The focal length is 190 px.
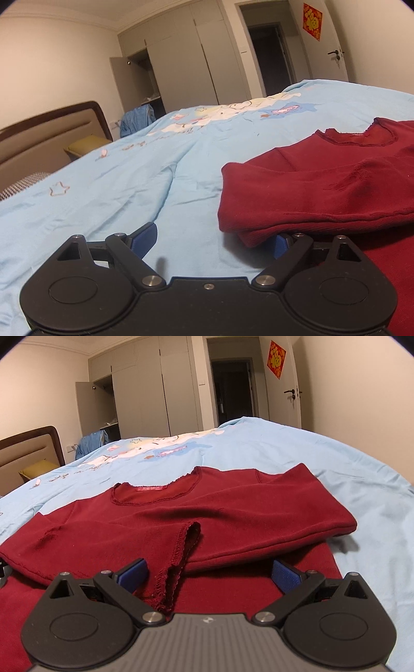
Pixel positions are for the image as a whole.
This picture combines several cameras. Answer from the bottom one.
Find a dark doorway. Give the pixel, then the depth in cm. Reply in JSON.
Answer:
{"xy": [233, 390], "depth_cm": 360.4}

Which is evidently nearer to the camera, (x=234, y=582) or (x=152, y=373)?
(x=234, y=582)

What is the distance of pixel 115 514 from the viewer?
26.0 centimetres

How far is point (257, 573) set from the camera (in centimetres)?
13.7

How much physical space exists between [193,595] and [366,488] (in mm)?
276

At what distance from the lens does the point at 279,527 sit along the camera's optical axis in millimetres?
165

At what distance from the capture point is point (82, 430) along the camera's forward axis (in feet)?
7.509

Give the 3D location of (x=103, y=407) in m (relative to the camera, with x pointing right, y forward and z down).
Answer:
(-1.896, 2.645, -1.945)

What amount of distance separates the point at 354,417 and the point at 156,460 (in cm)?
176.1

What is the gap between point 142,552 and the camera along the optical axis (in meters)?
0.159

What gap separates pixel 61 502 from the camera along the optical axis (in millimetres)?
402

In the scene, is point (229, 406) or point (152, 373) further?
point (229, 406)

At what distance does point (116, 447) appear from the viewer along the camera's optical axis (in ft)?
4.503

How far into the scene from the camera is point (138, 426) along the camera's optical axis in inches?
101.60

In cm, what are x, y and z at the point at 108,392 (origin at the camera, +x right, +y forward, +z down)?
(-190.0, 267.0, -232.6)

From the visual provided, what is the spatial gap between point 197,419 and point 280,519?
9.097 ft

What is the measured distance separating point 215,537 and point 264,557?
0.160ft

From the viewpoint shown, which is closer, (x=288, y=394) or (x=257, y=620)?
(x=257, y=620)

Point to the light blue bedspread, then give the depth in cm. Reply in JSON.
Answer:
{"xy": [298, 449], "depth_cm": 43.7}
